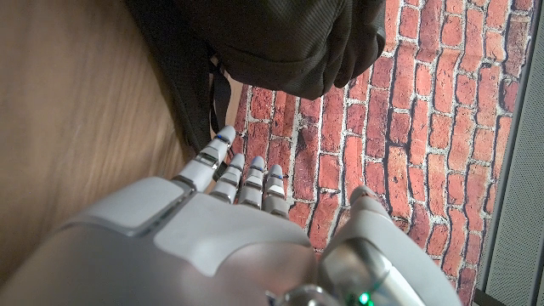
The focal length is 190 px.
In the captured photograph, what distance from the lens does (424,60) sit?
1.864ft

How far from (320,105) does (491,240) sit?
1401 mm

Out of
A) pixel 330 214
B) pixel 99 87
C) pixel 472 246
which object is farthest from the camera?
pixel 472 246

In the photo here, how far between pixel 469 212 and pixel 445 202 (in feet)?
0.296

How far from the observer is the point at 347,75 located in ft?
0.761

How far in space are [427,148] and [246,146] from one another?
536 millimetres

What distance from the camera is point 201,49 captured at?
169mm

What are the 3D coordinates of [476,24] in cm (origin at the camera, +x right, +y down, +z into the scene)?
(61.1, -38.0, 57.4)

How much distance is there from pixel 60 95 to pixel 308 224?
0.508 meters

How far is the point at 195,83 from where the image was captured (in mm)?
180

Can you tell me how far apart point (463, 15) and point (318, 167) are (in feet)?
2.057

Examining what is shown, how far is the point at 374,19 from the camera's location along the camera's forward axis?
147mm

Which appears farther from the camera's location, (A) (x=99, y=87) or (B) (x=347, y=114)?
(B) (x=347, y=114)

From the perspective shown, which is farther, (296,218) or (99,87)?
(296,218)

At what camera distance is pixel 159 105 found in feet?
0.532

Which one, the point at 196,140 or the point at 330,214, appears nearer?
the point at 196,140

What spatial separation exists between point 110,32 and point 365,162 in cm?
55.4

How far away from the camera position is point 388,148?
0.547m

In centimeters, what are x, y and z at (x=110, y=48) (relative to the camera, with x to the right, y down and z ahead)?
(-9.3, -5.8, 10.6)

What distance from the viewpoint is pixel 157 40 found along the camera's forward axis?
12.7cm

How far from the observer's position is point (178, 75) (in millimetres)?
153

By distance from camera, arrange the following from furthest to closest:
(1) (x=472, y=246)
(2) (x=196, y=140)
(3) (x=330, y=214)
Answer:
(1) (x=472, y=246), (3) (x=330, y=214), (2) (x=196, y=140)

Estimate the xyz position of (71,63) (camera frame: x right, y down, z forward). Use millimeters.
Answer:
(-95, -42, 88)
